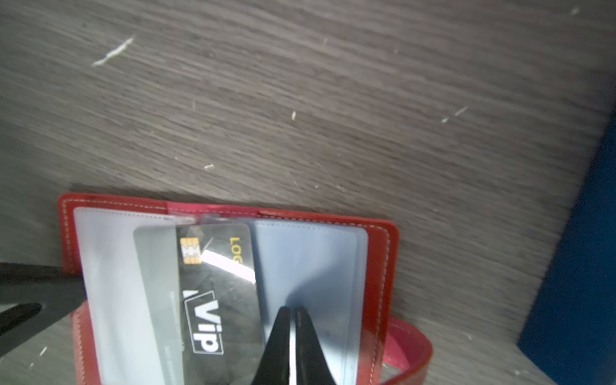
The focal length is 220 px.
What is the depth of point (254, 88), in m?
0.085
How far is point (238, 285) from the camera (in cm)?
9.5
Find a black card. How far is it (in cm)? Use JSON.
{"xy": [219, 302], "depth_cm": 9.7}
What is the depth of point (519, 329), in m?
0.085
